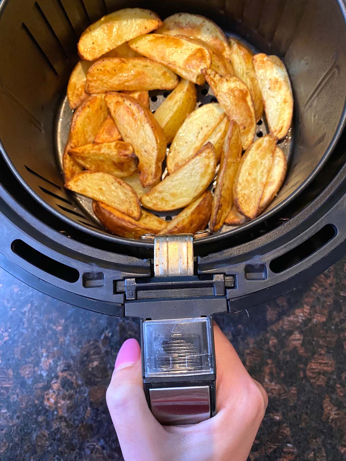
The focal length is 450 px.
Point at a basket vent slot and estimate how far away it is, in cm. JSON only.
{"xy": [45, 262], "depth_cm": 29.7}
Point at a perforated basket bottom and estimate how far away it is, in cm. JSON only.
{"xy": [154, 103], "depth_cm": 39.6}
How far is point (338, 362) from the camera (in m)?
0.35
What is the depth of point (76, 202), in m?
0.38
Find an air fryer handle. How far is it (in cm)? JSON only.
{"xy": [178, 348], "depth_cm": 25.4}
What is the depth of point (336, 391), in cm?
34.3
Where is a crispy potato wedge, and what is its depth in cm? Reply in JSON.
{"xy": [226, 177], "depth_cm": 34.0}
